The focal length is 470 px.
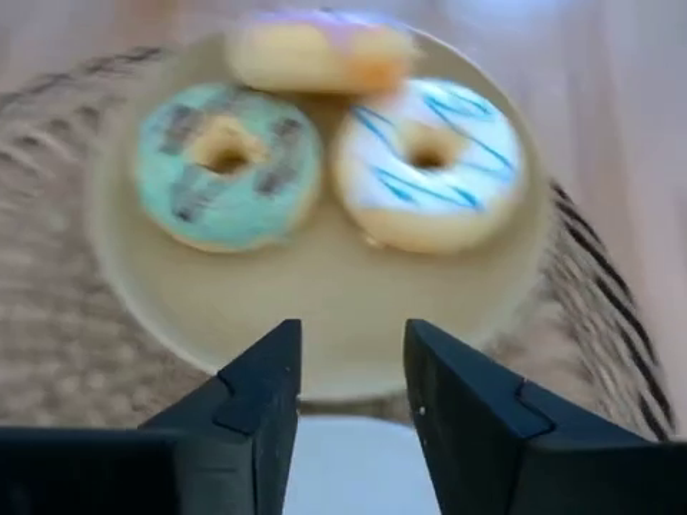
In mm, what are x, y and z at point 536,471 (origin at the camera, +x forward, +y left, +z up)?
(60, -24, -27)

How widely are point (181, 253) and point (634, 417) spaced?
0.664 feet

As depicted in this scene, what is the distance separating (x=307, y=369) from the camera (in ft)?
0.583

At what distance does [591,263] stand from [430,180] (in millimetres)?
93

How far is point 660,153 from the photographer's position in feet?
0.873

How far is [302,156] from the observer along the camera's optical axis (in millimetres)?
198

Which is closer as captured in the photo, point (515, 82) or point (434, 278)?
point (434, 278)

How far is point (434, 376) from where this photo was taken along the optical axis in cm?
8.7

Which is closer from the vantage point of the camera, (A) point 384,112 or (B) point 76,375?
(B) point 76,375

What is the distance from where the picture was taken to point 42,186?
0.217 metres

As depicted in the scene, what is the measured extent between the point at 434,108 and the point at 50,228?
0.187 meters

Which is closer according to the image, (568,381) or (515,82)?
(568,381)

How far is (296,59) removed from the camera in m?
0.180

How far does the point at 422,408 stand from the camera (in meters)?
0.093

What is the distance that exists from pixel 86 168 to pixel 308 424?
169mm

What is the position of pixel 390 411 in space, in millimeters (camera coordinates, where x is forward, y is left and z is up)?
(175, -17, -58)

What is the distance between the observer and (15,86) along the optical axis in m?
0.249

